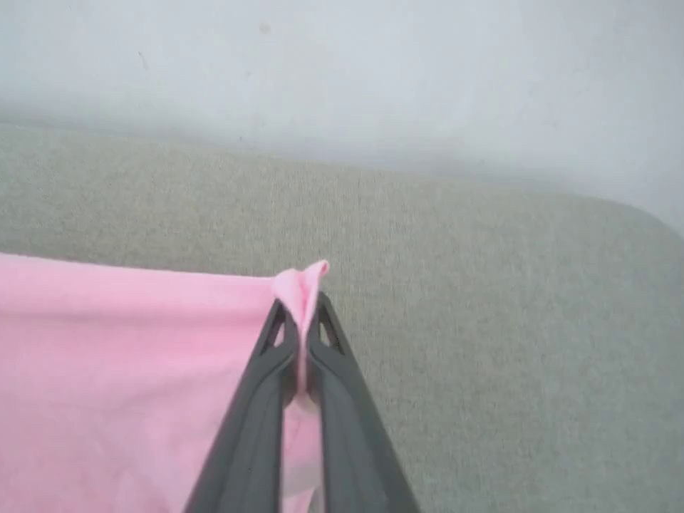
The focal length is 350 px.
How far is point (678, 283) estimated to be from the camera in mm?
336

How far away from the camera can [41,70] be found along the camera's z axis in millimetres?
325

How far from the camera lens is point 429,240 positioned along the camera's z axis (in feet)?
0.951

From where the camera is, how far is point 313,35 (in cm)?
30.9

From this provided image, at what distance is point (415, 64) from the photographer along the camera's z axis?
33.6 cm

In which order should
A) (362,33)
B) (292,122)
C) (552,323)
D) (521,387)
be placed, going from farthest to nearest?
(292,122)
(362,33)
(552,323)
(521,387)

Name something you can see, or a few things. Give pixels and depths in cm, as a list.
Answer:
- white wall (306,65): 33.4 cm

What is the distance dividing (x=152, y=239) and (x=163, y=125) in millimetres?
227

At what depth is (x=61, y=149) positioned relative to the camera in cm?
27.3

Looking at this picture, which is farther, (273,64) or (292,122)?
(292,122)

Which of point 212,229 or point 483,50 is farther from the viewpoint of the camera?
point 483,50

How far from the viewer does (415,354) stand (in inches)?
9.29

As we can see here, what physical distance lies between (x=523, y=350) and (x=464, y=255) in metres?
0.079

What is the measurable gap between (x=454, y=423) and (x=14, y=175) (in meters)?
0.370

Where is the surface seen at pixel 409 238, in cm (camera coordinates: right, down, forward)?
(5.2, -1.4, 28.7)

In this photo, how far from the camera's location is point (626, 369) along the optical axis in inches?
10.63

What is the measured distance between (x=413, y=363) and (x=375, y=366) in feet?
0.084

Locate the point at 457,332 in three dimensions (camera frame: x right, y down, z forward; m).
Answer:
(0.079, 0.052, 0.252)
